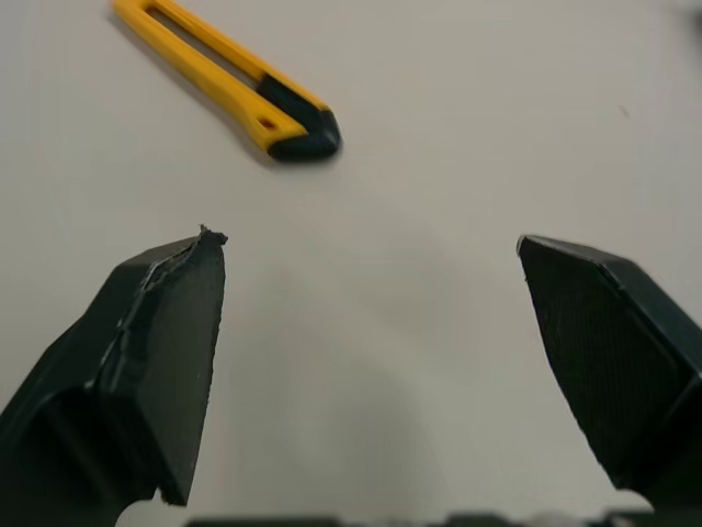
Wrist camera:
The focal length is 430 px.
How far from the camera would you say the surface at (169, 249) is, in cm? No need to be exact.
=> The depth is 8 centimeters.
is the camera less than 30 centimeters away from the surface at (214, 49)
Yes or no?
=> yes
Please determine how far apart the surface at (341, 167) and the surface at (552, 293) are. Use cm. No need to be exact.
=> I get 12 centimeters.
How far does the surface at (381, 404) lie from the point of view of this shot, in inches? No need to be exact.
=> Estimated at 5 inches.
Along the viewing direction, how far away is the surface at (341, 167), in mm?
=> Depth: 182 millimeters.
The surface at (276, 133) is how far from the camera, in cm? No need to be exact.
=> Maybe 18 centimeters.
